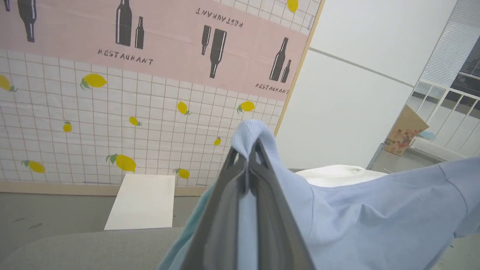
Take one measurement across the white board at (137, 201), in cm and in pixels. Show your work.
Real span: about 21.0 cm
Endpoints: (114, 201), (173, 203)
Span in pixels = sqrt((173 - 114)^2 + (203 - 201)^2) = 59 px
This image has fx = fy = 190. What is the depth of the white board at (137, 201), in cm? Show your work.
Depth = focal length * real span / span in pixels = 190 * 21.0 / 59 = 67.6 cm
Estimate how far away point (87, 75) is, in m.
0.597
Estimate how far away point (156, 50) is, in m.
0.620
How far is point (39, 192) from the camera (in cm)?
72.5
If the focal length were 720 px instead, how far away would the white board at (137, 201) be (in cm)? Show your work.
Depth = focal length * real span / span in pixels = 720 * 21.0 / 59 = 256.3 cm
